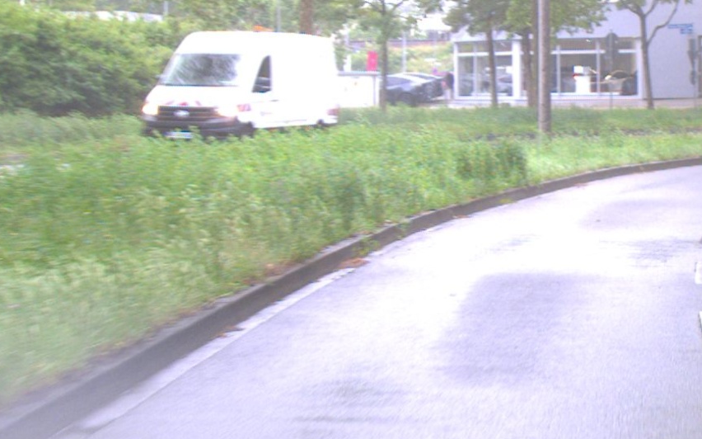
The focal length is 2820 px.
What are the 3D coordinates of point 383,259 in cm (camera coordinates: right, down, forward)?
(28, 34, 2377)

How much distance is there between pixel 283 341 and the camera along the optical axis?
53.9 ft

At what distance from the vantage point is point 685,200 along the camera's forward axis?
116ft

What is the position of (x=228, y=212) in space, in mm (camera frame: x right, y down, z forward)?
(-960, -58, 22185)

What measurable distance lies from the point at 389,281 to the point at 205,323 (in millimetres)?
5101

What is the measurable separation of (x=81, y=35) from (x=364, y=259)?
52.2m

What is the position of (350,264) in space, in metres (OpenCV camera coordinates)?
(0.00, 0.36, 22.67)

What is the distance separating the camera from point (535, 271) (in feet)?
73.6

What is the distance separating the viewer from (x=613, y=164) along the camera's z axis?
152 feet

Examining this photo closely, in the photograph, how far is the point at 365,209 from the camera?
85.4ft

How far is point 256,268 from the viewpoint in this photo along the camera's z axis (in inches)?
762

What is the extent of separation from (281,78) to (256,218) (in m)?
33.3

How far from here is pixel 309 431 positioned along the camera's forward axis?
40.6 feet

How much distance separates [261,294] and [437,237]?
860 centimetres

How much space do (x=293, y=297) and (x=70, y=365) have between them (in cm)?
678

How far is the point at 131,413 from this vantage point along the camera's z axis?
13.0m

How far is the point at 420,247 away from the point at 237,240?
6.51 m

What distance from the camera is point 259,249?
2045cm
